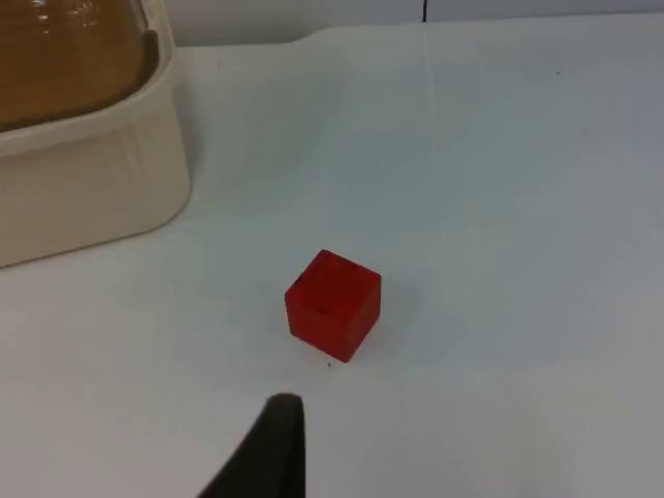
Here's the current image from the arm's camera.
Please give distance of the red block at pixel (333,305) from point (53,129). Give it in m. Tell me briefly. About 0.216 meters, straight-line.
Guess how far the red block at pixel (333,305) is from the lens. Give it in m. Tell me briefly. Close to 0.417 meters.
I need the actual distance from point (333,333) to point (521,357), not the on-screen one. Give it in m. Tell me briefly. They're about 0.132 meters apart.
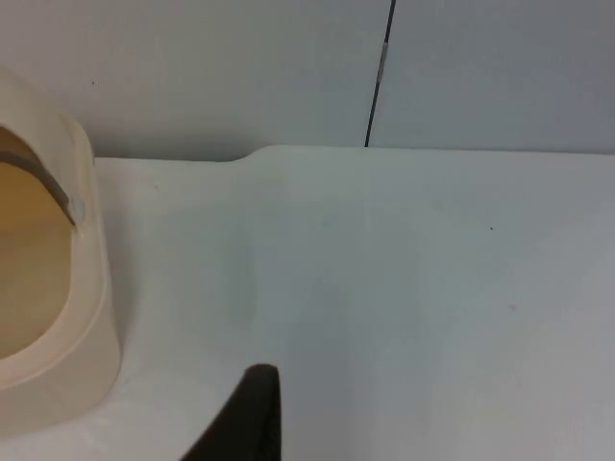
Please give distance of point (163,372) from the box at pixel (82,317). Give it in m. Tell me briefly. About 0.139 meters, straight-line.
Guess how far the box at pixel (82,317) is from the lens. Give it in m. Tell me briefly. Close to 0.399 meters.
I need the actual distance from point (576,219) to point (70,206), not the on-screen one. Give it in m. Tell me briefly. They're about 0.508 meters apart.
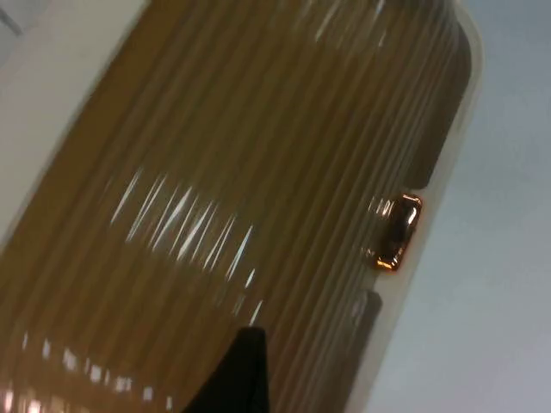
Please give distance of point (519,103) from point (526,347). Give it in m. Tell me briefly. About 0.197 meters, straight-line.
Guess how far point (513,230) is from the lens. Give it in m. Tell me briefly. Close to 0.398 meters.
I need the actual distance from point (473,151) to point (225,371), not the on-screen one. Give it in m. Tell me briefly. They're about 0.382 meters apart.
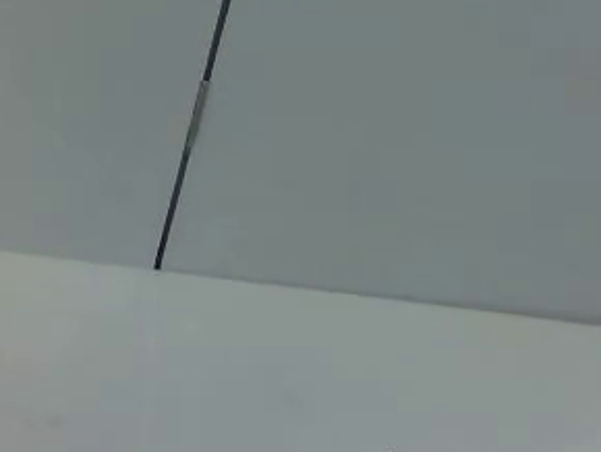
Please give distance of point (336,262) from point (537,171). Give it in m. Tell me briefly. About 0.126 meters, straight-line.
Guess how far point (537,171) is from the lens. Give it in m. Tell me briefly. Close to 0.683 meters.
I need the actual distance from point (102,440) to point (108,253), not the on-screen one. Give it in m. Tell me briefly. They're about 0.120 meters apart.
